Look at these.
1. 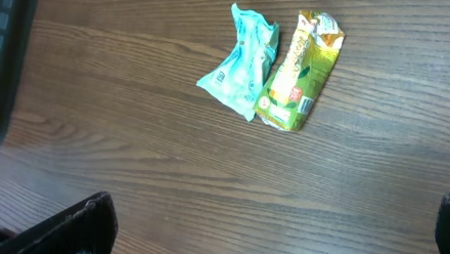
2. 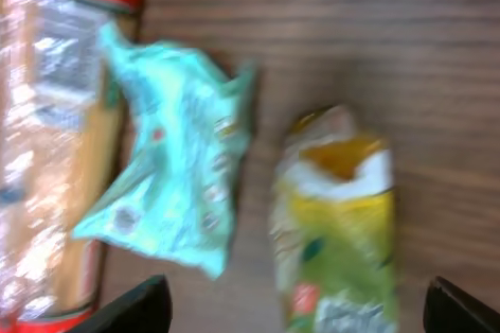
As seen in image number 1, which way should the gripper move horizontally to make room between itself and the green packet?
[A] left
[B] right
A

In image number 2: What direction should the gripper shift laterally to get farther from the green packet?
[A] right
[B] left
A

